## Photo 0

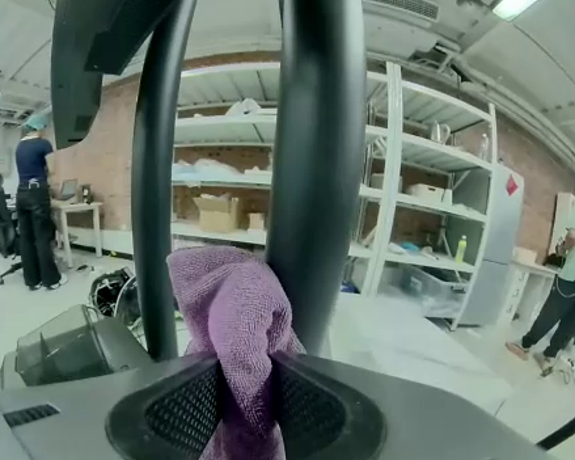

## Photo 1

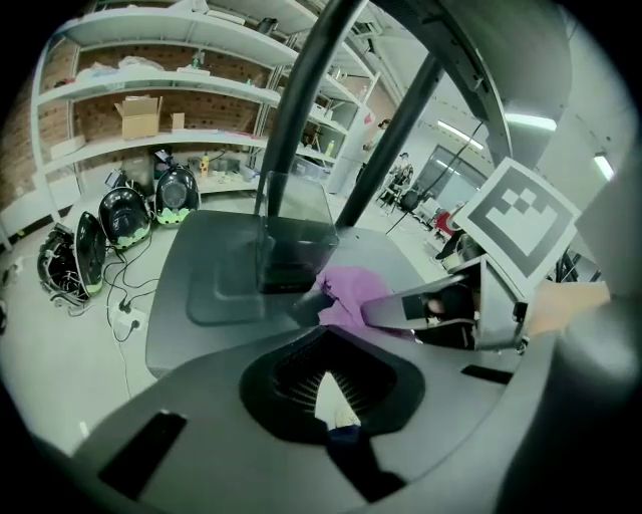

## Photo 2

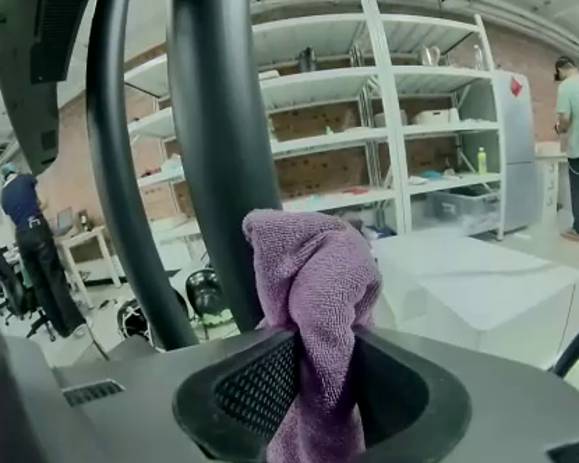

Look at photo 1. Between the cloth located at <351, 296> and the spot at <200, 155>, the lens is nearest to the cloth located at <351, 296>.
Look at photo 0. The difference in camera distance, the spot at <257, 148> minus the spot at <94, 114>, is 1.74 m.
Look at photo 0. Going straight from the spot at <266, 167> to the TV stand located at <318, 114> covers 2.00 m.
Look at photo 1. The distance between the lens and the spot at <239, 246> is 0.19 m.
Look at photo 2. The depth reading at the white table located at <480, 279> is 0.53 m.
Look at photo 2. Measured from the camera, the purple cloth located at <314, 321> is 0.09 m away.
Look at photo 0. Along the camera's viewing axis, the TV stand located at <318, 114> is 0.09 m out.
